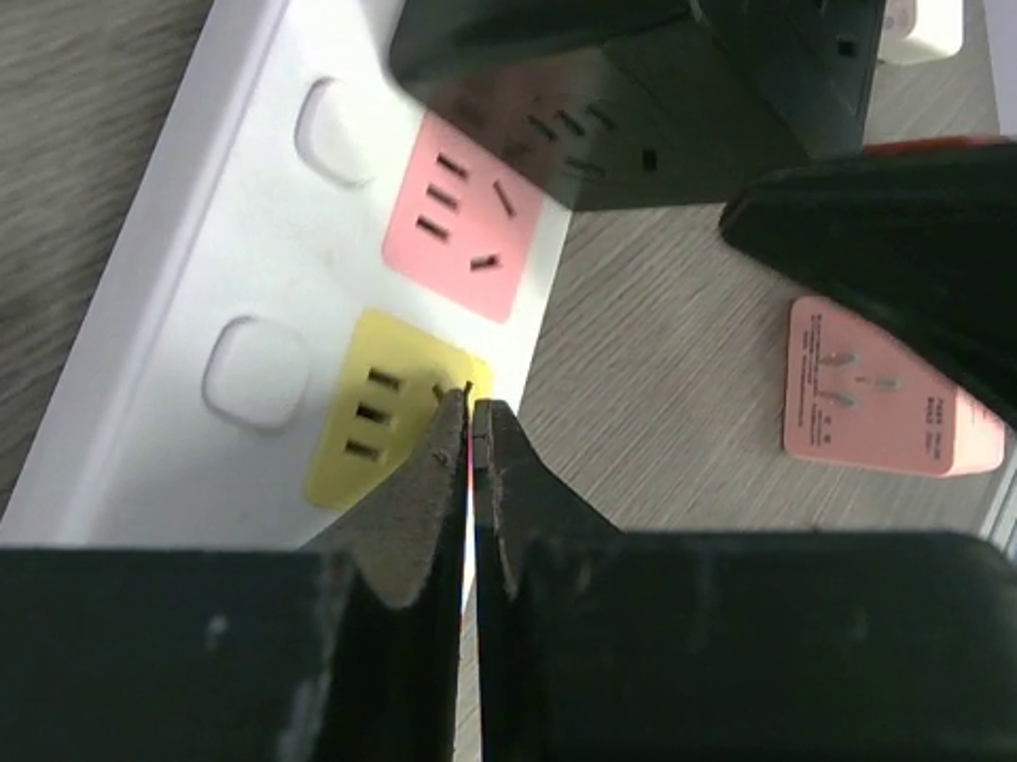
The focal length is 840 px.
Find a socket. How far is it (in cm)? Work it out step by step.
Location: (465, 214)
Edge pixels: (440, 294), (488, 151)
Size in pixels = √((488 − 440)² + (294 − 151)²) = 151 px
Physical size ≈ 2.9 cm
Distance = focal length × physical size / size in pixels = 840 × 2.9 / 151 = 16.1 cm
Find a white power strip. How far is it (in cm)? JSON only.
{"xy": [922, 24], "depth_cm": 32.1}
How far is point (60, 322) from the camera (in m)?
0.135
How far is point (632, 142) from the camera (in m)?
0.139
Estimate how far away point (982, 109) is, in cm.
47.9
